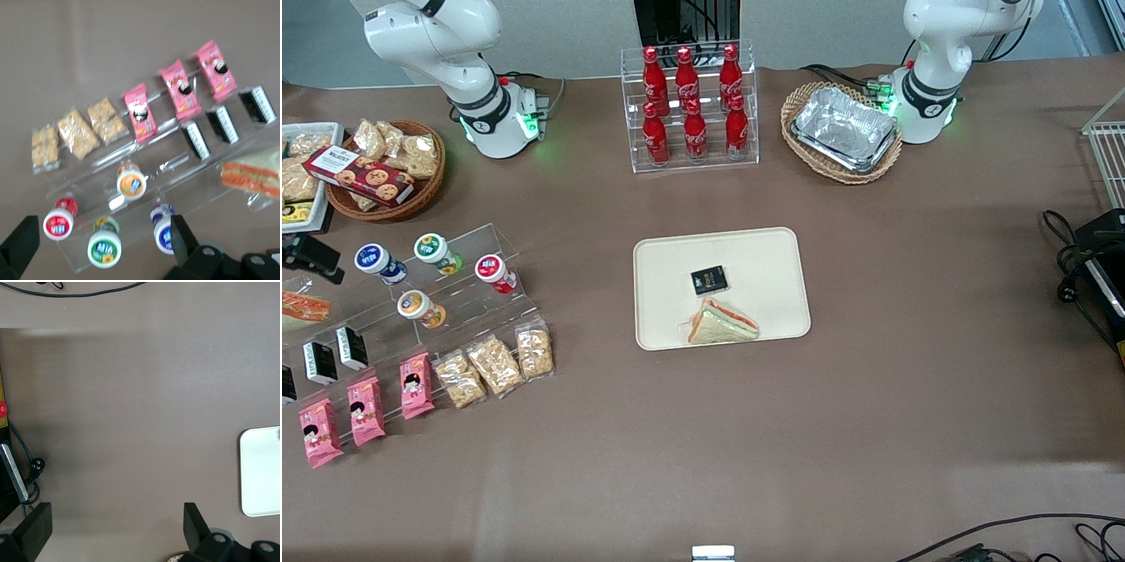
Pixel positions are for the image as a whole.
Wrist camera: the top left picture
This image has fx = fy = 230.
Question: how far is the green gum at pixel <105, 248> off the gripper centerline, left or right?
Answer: 1.7cm left.

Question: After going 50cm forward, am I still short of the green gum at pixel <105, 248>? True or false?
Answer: False.

